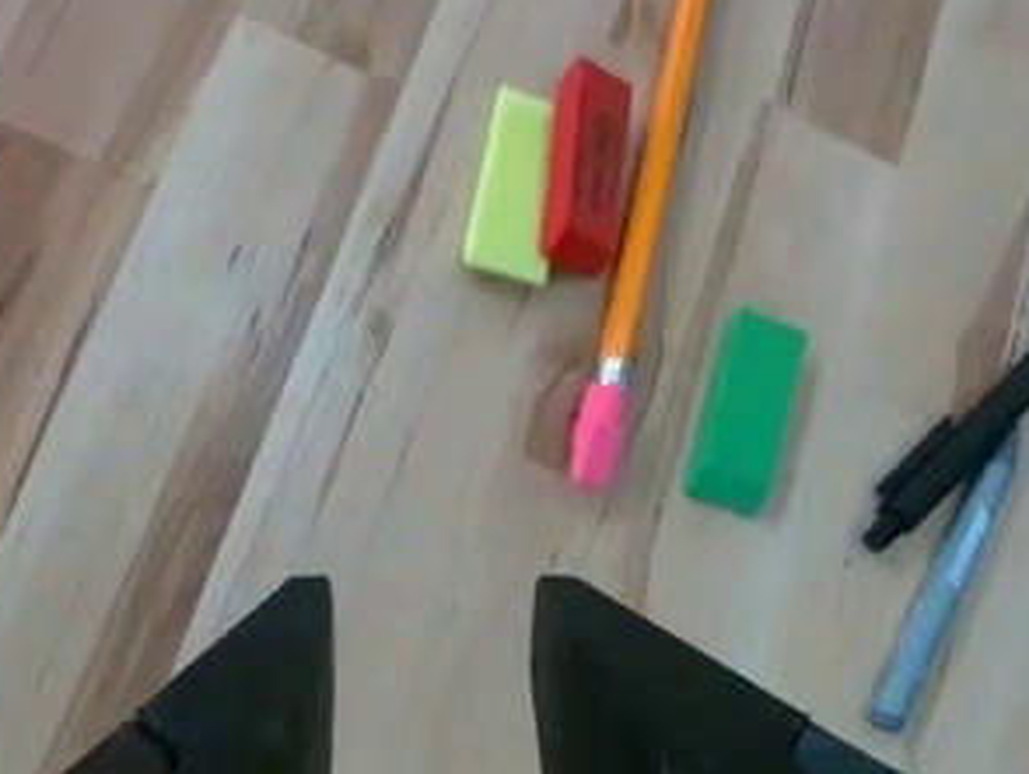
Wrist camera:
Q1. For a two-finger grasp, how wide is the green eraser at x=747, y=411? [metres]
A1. Around 0.02 m, I'd say.

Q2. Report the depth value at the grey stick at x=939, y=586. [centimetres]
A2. It's about 29 cm away.

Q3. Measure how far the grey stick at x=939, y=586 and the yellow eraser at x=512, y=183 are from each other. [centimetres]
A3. About 15 cm, straight-line.

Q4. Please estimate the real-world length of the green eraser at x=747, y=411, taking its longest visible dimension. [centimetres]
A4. around 5 cm

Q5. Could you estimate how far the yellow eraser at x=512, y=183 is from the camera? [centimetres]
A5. It's roughly 28 cm from the lens.

